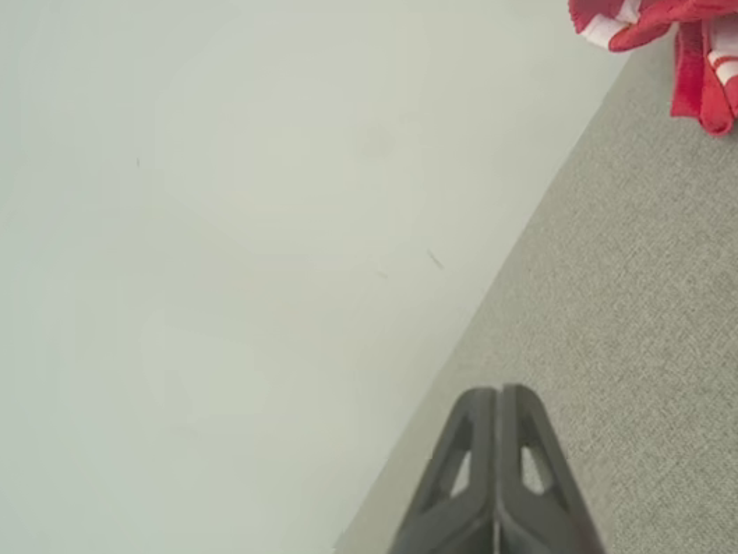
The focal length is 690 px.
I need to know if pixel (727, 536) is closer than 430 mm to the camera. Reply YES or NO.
YES
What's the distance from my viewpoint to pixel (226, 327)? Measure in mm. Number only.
659
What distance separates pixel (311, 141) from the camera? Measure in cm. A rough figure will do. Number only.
59
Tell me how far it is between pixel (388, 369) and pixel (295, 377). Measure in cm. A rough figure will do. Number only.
9
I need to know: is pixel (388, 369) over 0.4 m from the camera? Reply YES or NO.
YES
